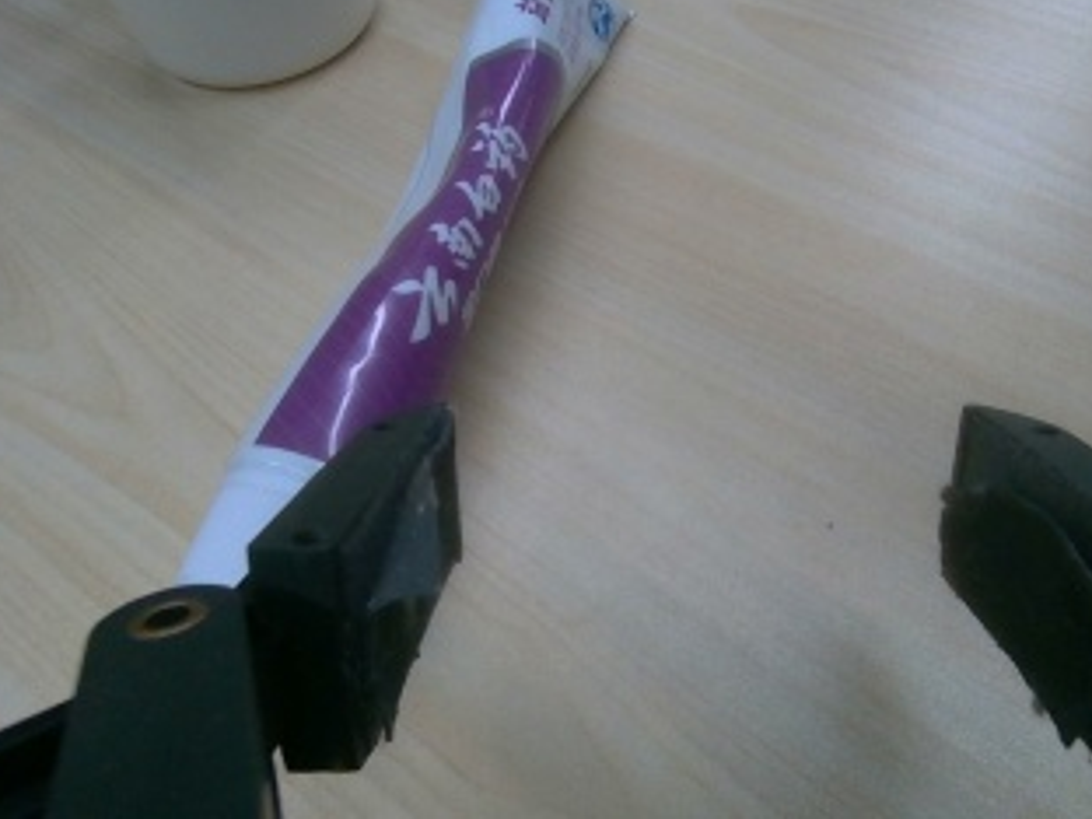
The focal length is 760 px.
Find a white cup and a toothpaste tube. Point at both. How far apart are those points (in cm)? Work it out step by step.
White cup: at (239, 33), depth ≈ 20.1 cm
Toothpaste tube: at (372, 365), depth ≈ 12.7 cm
Difference across the image ≈ 11.0 cm
Depth difference = 20.1 − 12.7 = 7.4 cm
Straight-line distance = √(difference across the image² + depth difference²) = √(11.0² + 7.4²) = 13.3 cm
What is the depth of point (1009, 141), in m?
0.19
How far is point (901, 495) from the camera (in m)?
0.14
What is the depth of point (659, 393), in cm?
15.7
